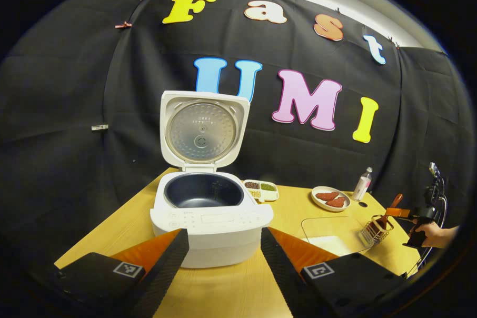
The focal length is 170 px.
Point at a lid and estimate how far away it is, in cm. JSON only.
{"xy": [202, 116], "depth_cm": 41.9}
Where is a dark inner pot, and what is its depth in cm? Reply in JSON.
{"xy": [199, 189], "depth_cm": 51.1}
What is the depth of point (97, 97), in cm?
65.5
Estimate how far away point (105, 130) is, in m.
0.755
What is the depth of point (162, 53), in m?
0.682
